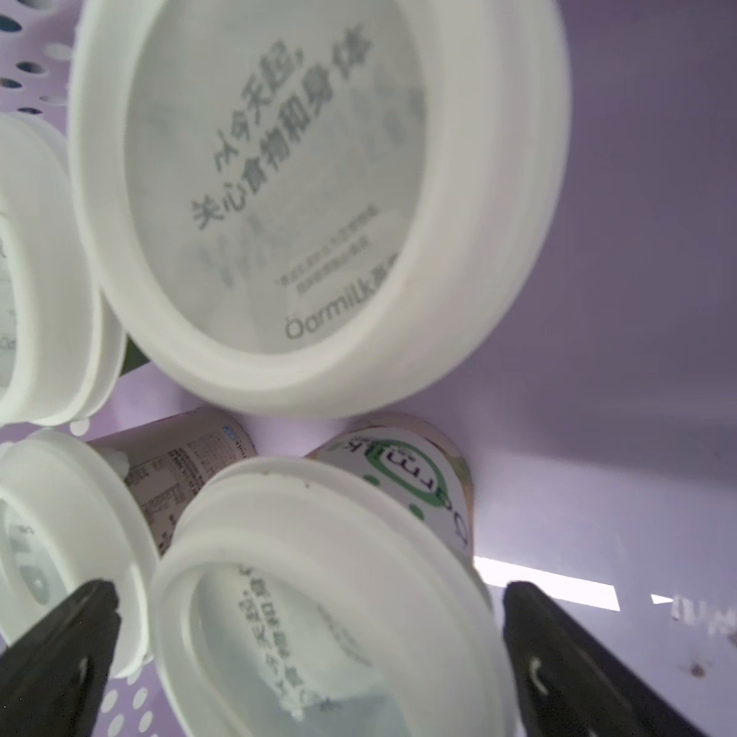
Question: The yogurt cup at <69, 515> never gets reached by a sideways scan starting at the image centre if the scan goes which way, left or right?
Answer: Right.

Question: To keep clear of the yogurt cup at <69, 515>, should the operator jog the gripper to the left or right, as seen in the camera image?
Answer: Right.

